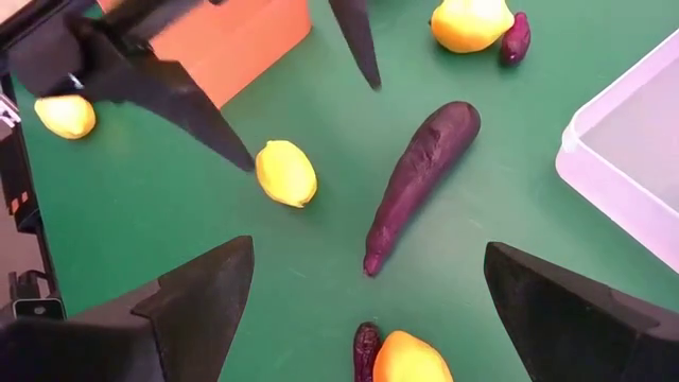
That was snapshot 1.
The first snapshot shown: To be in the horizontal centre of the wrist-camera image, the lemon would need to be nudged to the left.
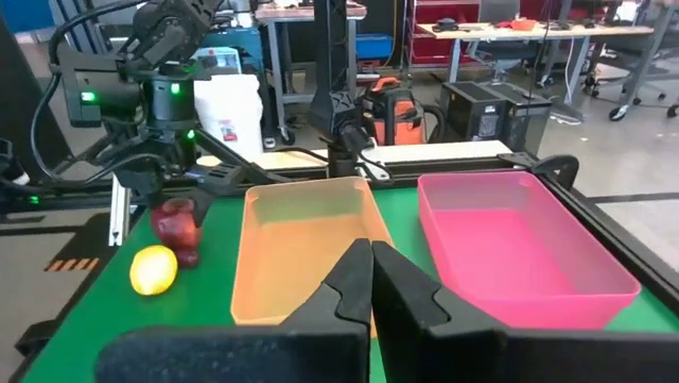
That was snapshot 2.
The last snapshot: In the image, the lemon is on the left.
